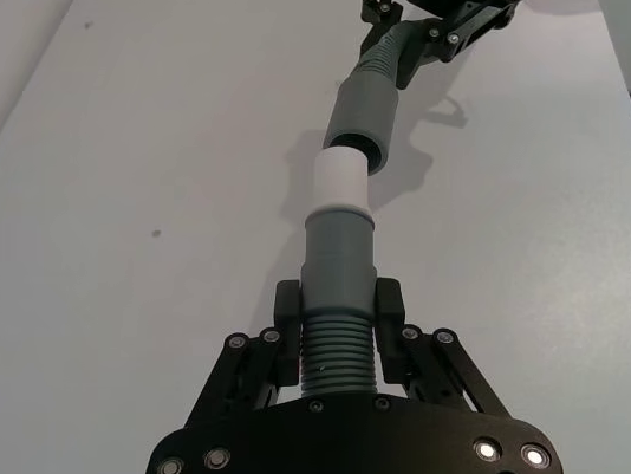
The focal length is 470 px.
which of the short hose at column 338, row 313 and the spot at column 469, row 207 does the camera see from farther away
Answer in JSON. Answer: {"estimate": "spot at column 469, row 207"}
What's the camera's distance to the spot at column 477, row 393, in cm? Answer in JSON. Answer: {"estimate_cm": 12.3}
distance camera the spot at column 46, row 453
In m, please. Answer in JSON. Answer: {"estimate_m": 0.252}
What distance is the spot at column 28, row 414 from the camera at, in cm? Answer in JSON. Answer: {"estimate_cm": 26.5}
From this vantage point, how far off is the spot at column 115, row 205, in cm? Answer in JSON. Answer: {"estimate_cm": 33.6}
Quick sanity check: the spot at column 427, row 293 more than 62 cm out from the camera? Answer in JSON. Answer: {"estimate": false}
